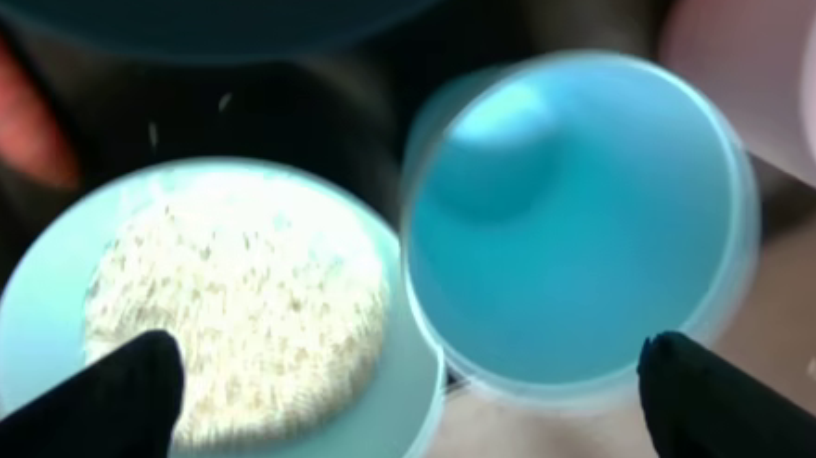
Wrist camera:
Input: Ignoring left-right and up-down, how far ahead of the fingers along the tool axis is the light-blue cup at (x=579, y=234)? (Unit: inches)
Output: roughly 3.2 inches
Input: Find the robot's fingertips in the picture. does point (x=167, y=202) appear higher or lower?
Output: higher
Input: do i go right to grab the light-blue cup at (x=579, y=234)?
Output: yes
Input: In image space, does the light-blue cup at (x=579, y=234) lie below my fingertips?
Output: no
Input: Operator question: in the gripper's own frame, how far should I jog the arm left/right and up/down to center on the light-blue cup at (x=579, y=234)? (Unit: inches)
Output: right 1.9 inches, down 1.2 inches
